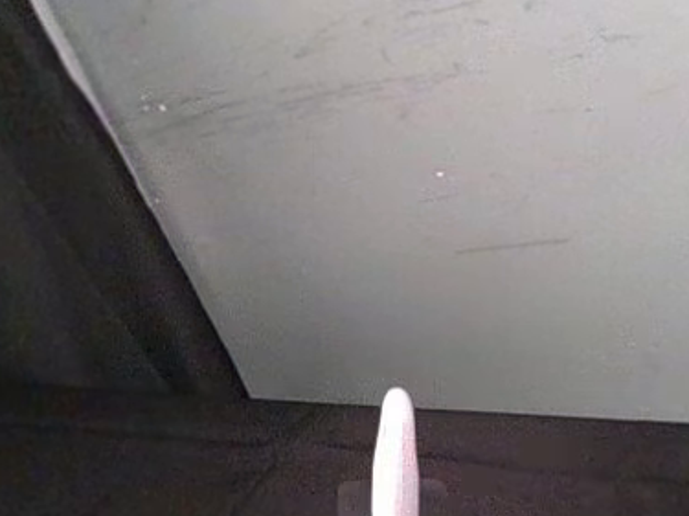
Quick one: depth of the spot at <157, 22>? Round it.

80 cm

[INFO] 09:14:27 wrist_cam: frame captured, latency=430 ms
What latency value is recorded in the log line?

430 ms

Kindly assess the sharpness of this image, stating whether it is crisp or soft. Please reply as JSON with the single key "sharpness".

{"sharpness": "soft"}

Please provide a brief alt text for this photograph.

Scuffed grey surface with dark surroundings

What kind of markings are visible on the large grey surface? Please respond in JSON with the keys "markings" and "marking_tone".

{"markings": "scuffs and streaks", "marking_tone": "dark"}

